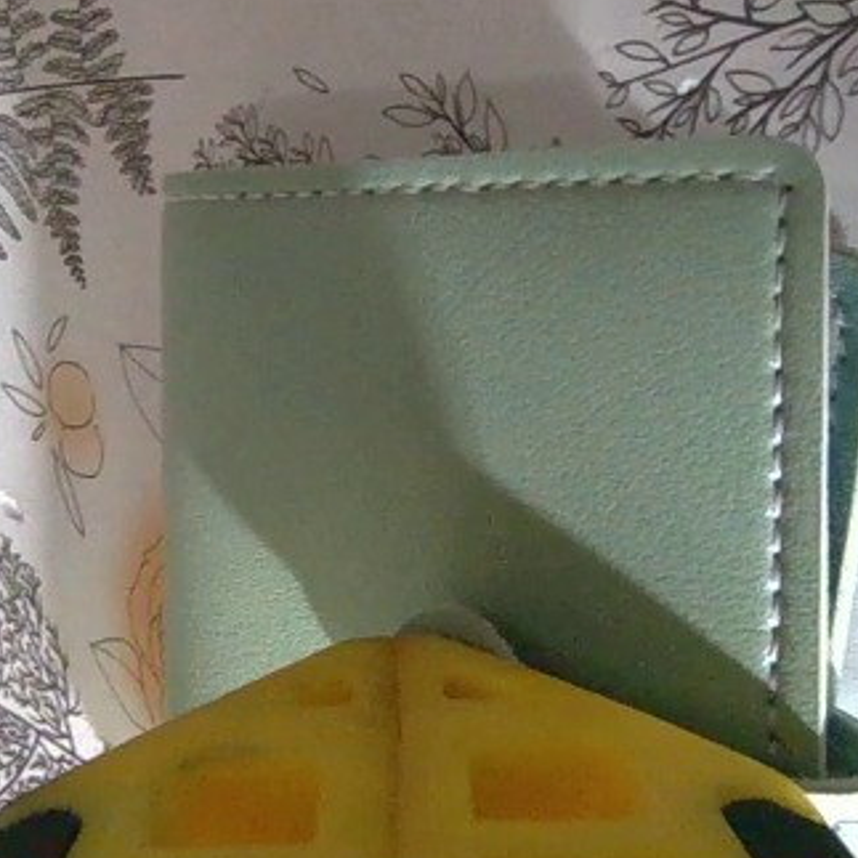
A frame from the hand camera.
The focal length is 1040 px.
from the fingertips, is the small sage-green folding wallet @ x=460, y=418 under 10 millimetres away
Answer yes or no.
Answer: No.
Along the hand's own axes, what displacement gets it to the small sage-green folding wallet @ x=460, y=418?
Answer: Right: 6 millimetres, then up: 22 millimetres, then forward: 12 millimetres.
